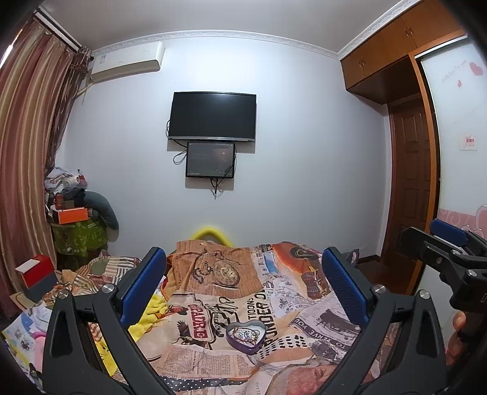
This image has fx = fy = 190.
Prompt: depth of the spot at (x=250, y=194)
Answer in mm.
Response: ~1640 mm

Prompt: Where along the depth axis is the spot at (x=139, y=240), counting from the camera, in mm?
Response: ~1537 mm

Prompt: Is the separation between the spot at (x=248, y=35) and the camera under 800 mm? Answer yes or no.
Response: no

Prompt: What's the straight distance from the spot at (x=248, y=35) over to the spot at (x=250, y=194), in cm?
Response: ~170.8 cm

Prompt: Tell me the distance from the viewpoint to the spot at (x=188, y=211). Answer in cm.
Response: ~158.1 cm

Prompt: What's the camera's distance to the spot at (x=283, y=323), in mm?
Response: ~419 mm

